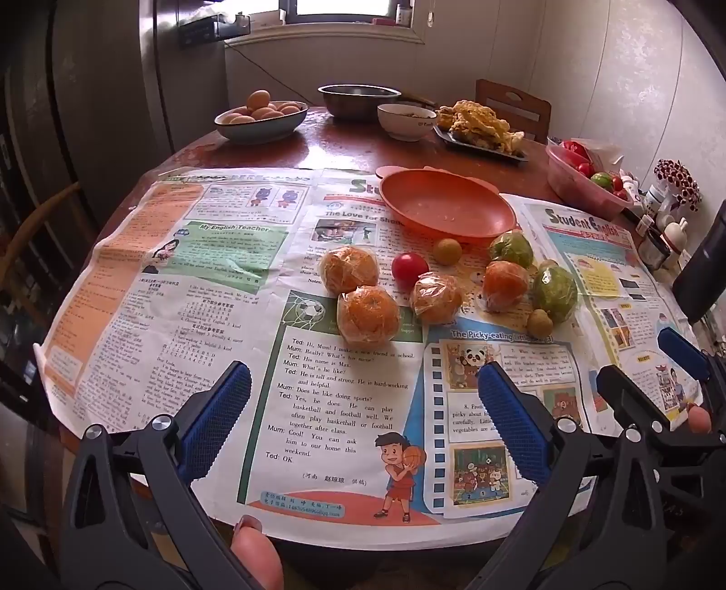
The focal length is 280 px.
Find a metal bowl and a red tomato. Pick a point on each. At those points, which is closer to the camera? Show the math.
Metal bowl: at (346, 101), depth ≈ 48.3 cm
Red tomato: at (407, 267), depth ≈ 21.5 cm
Depths: 21.5 < 48.3
Closer: red tomato
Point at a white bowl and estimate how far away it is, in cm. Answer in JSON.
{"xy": [407, 124], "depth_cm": 43.1}
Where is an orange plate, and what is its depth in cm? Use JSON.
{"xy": [439, 204], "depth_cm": 31.6}
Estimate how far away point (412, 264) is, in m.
0.21
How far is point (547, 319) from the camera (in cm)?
19.3
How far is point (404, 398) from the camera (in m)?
0.17
